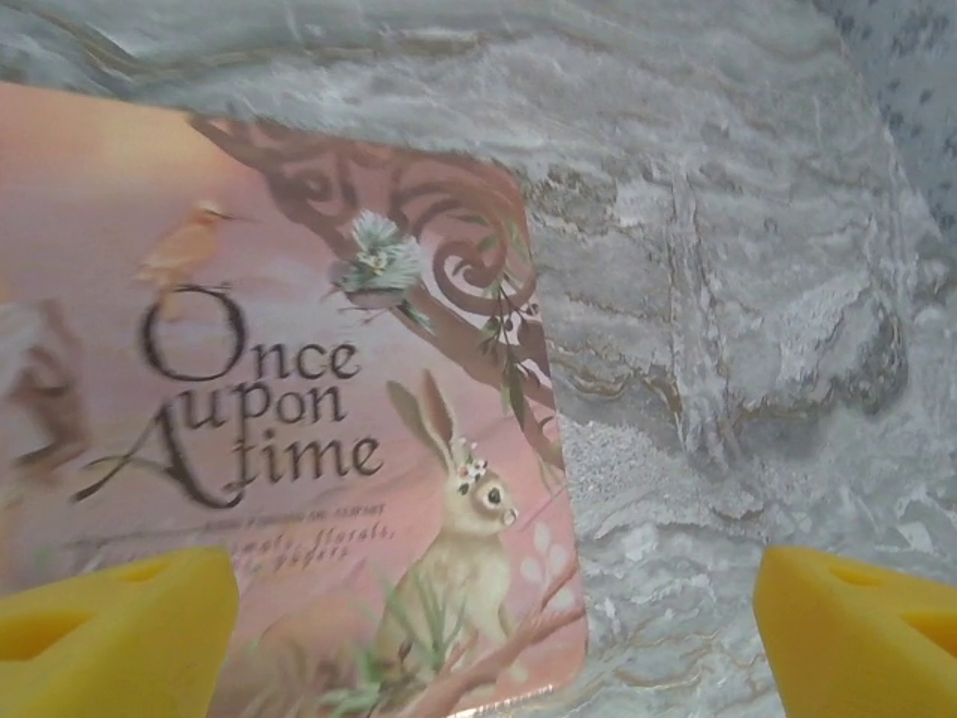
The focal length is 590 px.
Determine whether the tin box at pixel (271, 406) is within 21 cm of the end-effector fingertips. True or false? true
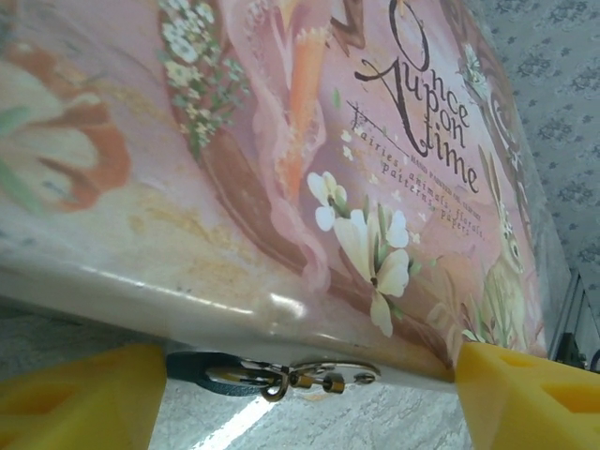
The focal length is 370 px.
Determine whether the pink illustrated tin at pixel (309, 159) is within 12 cm of the end-effector fingertips. True or false? true
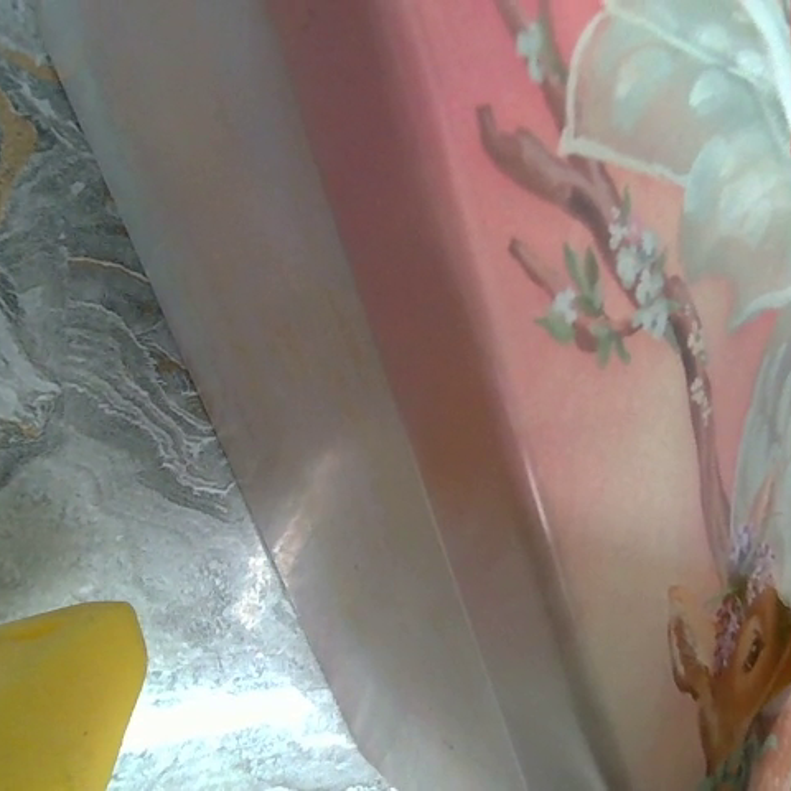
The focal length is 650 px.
Determine whether the tin at pixel (579, 330) is within 9.9 cm of the end-effector fingertips. True or false? true
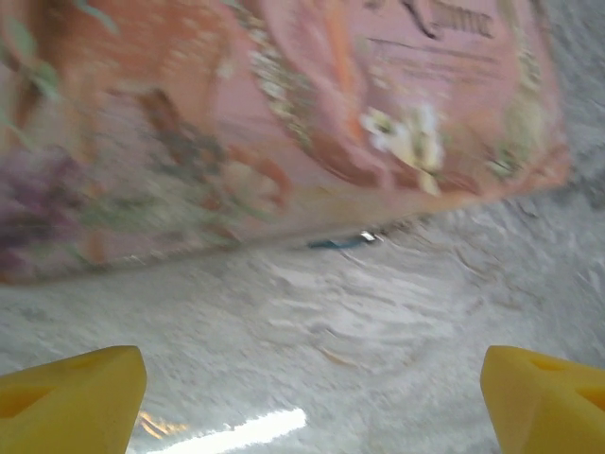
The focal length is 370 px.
Determine whether the tin at pixel (284, 124) is within 3 cm of the end-effector fingertips. True or false? false
